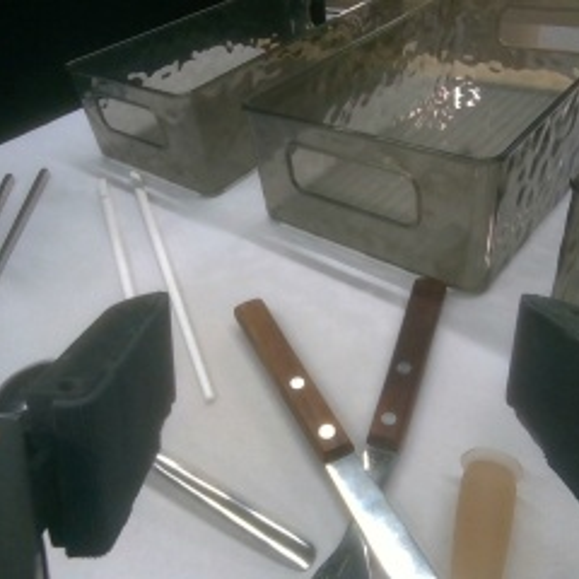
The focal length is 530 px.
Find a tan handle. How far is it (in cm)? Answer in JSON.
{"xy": [486, 512], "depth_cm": 16.9}
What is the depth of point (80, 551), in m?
0.069
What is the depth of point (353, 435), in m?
0.215
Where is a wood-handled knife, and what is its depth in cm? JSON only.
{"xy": [290, 382], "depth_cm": 22.5}
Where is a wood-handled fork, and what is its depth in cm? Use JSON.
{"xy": [404, 363], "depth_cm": 22.6}
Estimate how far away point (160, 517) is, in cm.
20.0
